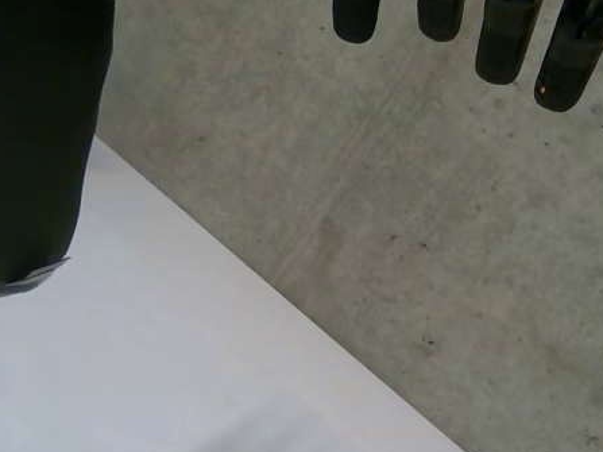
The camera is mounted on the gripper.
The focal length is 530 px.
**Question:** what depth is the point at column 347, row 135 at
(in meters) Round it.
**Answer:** 0.68 meters

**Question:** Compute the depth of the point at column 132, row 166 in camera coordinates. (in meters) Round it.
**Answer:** 0.82 meters

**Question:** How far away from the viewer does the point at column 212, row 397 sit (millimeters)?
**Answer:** 433 millimeters

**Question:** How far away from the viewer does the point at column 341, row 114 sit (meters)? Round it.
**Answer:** 0.68 meters

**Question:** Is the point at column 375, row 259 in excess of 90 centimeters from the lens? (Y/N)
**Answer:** N

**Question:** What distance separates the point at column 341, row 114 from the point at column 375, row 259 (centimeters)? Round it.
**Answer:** 19 centimeters

